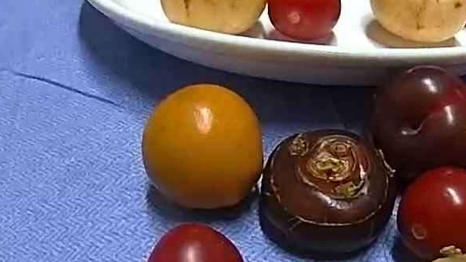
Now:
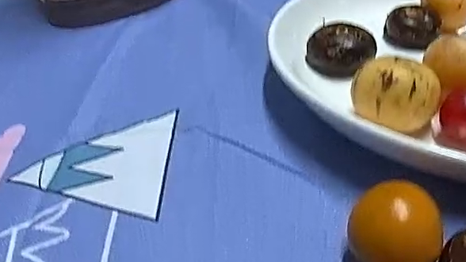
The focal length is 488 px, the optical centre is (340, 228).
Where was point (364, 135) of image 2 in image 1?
[175, 43]
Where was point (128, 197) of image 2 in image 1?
out of view
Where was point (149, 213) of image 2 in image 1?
out of view
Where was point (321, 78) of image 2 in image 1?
out of view
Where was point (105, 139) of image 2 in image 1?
out of view
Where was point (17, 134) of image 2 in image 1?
out of view
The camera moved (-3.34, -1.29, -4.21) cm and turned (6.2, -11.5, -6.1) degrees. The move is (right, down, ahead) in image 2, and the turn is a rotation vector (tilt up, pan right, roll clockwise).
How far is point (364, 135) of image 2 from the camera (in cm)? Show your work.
Match in image 1: (175, 43)
Lens distortion: too large to triangulate
Depth by eye: about 21.8 cm
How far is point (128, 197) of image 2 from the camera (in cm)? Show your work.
Match in image 1: out of view, so can't triangulate
Depth by eye: about 23.2 cm
